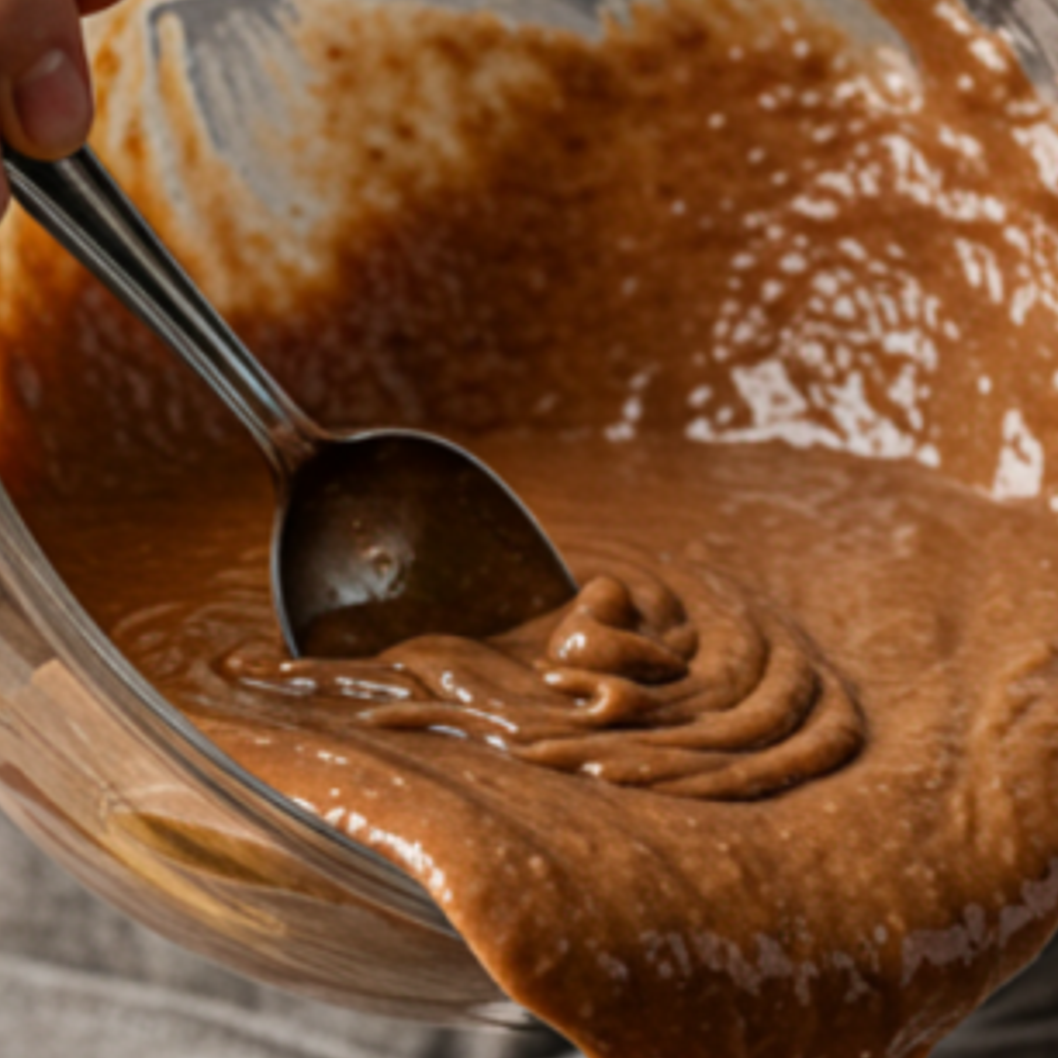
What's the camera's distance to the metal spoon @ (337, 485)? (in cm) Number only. 96.9
